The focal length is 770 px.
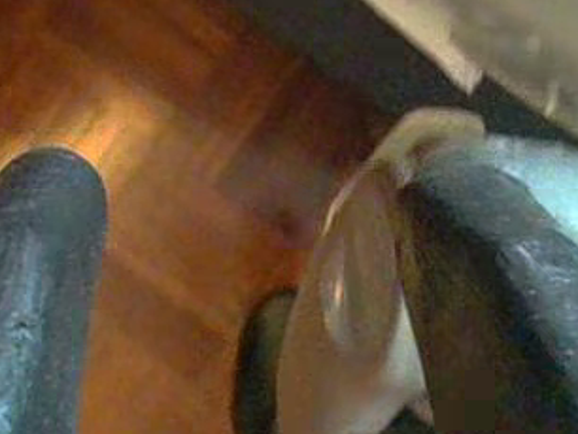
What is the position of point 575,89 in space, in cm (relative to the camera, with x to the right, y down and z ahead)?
(11.4, -5.2, 31.8)

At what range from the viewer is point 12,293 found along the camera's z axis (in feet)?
0.214

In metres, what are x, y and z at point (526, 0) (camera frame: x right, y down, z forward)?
(0.084, -0.078, 0.279)

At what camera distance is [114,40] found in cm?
56.1

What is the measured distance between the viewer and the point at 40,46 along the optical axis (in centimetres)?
55.3

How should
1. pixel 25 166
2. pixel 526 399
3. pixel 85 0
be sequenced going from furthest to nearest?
pixel 85 0 > pixel 25 166 > pixel 526 399

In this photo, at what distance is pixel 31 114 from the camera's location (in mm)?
554

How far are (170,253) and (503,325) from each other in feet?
1.674

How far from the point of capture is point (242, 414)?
54.9 cm

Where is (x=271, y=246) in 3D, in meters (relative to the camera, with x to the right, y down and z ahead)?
(-0.014, 0.021, 0.581)

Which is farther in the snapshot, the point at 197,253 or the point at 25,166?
the point at 197,253

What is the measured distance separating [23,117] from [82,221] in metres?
0.506

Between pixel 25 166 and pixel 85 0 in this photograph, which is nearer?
pixel 25 166

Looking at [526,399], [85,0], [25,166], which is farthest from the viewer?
[85,0]

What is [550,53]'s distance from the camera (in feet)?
0.996

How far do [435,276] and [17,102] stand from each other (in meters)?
0.518

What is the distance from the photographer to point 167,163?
1.868ft

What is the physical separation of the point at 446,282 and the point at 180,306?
498 mm

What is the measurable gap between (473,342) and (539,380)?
0.014 metres

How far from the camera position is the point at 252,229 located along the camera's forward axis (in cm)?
57.8

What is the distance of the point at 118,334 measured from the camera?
0.568m

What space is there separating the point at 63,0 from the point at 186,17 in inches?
3.71
